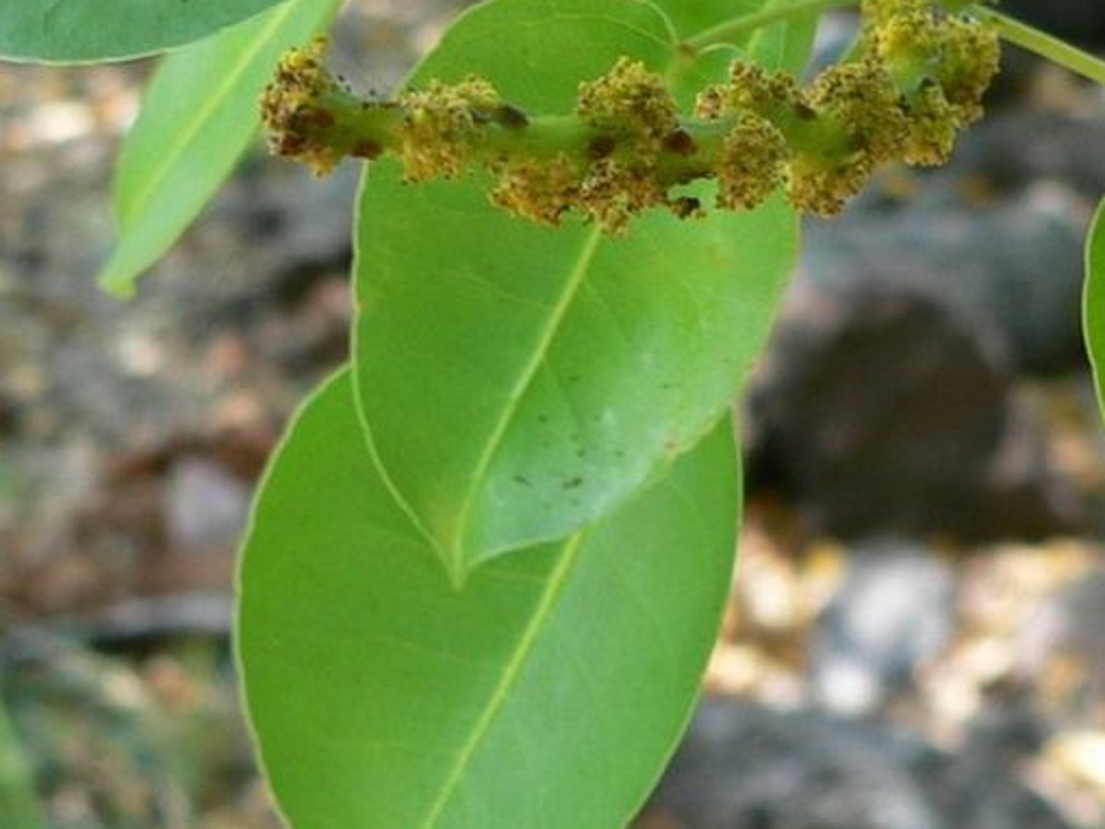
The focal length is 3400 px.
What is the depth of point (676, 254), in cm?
32.8
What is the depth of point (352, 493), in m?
0.36
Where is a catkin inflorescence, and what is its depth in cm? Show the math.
Position in the image: (674, 146)
Edge pixels: (283, 152), (993, 74)
Apparent span = sqrt((993 - 283)^2 + (152 - 74)^2) = 714 px
Physical span ≈ 6.0 cm
Distance from the camera = focal length * physical span / apparent span = 3400 * 6.0 / 714 = 28.6 cm
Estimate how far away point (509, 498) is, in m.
0.32
